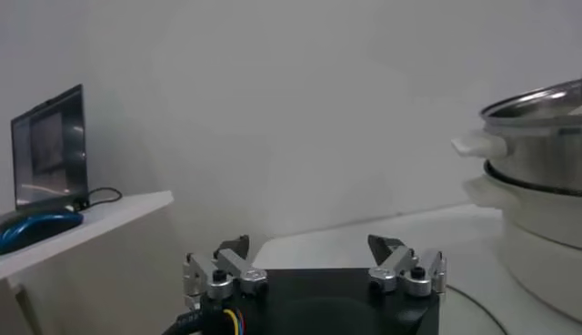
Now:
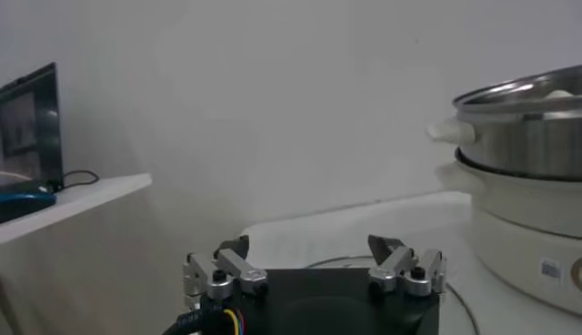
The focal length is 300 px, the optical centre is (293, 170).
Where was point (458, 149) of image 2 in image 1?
[488, 162]
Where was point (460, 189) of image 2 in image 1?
[492, 205]
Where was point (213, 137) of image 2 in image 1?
[231, 152]
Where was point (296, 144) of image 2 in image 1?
[314, 157]
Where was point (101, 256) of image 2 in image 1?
[123, 270]
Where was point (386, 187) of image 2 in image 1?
[408, 198]
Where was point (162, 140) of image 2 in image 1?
[181, 155]
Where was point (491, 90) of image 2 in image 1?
[521, 99]
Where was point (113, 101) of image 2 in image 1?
[134, 118]
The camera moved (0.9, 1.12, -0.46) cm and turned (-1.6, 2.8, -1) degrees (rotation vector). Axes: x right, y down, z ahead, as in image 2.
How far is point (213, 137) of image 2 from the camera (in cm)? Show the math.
In image 1: (231, 152)
Lens distortion: small
Without the rotation = (231, 152) rotated by (1.6, -2.8, 1) degrees = (216, 142)
Shift in y = 142 − 137 = 5 px, too small to triangulate
Depth ≈ 72.8 cm
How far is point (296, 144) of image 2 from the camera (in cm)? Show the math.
In image 1: (314, 157)
Lens distortion: small
Without the rotation = (314, 157) rotated by (1.6, -2.8, 1) degrees = (300, 149)
Shift in y = 149 − 144 = 5 px, too small to triangulate
Depth ≈ 69.9 cm
